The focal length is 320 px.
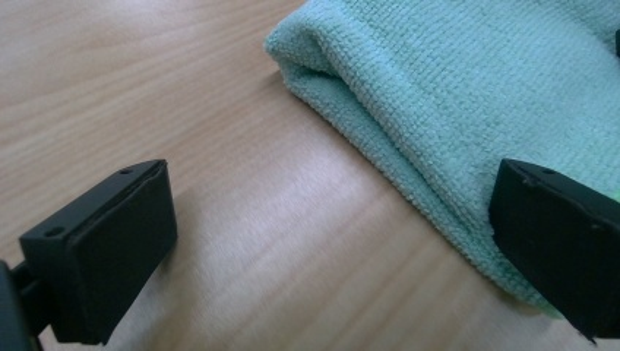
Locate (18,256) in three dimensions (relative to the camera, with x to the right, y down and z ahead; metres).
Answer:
(-0.084, 0.023, 0.091)

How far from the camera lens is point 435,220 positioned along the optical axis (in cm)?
9.1

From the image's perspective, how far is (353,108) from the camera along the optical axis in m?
0.097

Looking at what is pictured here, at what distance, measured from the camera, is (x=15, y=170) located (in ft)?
0.331

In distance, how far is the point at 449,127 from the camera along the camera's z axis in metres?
0.088

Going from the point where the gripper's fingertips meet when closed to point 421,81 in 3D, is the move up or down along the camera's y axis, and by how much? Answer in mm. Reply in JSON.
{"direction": "up", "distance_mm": 29}

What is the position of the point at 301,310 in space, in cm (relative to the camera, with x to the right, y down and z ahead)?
(-0.2, 3.8, 8.9)

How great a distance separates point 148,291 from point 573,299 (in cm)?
10.3

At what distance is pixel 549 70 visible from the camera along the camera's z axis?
0.100 m

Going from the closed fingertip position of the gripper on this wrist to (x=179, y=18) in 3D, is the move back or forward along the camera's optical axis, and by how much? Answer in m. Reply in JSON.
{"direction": "forward", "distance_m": 0.019}

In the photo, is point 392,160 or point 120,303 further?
point 392,160

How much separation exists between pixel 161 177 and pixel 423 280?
7.8 centimetres

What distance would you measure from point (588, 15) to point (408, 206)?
90 millimetres

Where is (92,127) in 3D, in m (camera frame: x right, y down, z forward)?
(-0.075, -0.016, 0.109)

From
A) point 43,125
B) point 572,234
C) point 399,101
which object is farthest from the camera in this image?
point 43,125

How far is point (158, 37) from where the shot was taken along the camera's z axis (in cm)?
12.6

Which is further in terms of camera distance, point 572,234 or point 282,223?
point 282,223

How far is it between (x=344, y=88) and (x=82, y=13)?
4.52 inches

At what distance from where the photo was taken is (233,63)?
0.123m

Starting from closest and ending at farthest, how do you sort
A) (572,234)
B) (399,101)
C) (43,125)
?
1. (572,234)
2. (399,101)
3. (43,125)

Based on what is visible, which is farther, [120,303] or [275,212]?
[275,212]

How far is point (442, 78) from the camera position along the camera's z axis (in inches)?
3.58

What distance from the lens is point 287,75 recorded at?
113mm

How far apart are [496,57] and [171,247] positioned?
0.114 m

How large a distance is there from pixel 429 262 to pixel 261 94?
0.266 ft

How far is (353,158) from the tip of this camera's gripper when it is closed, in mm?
10

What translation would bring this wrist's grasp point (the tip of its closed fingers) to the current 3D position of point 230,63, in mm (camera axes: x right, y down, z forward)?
(-41, -45, 11)
